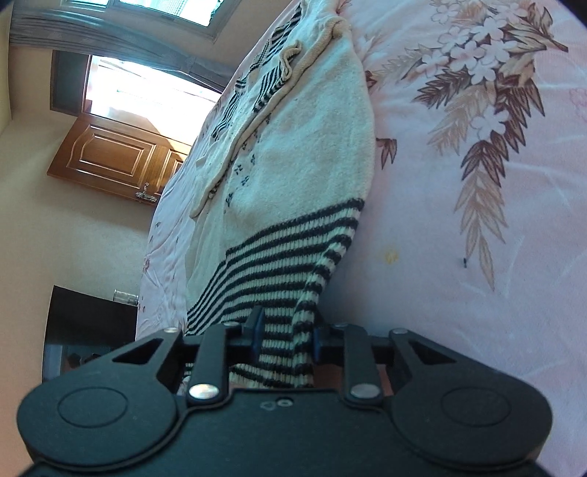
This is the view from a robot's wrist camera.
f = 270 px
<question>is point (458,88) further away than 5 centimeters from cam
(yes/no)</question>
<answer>yes</answer>
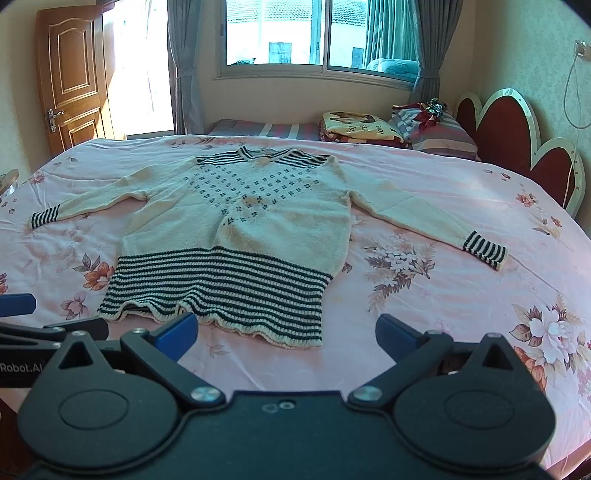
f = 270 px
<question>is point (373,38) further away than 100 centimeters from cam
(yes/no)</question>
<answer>yes</answer>
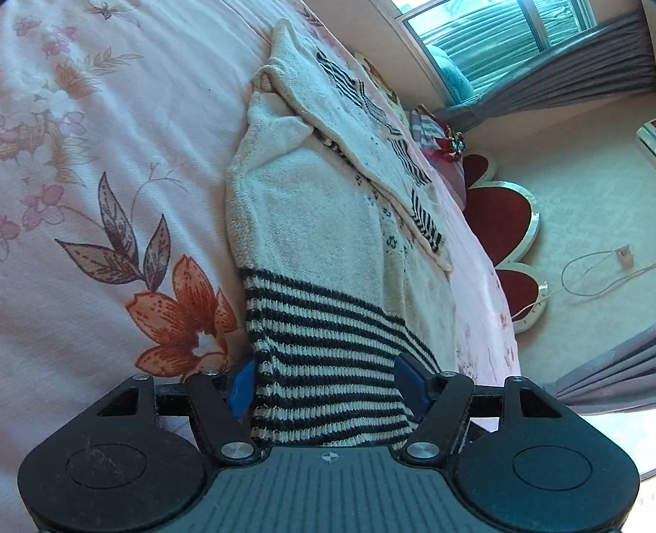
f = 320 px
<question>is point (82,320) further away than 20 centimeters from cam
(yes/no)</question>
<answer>no</answer>
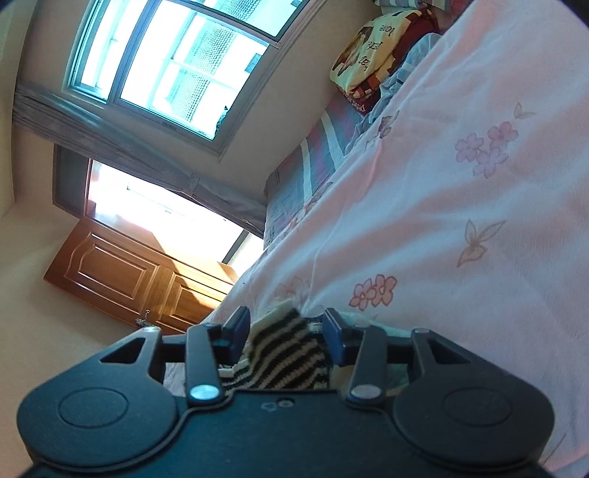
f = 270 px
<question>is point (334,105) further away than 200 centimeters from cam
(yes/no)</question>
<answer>no</answer>
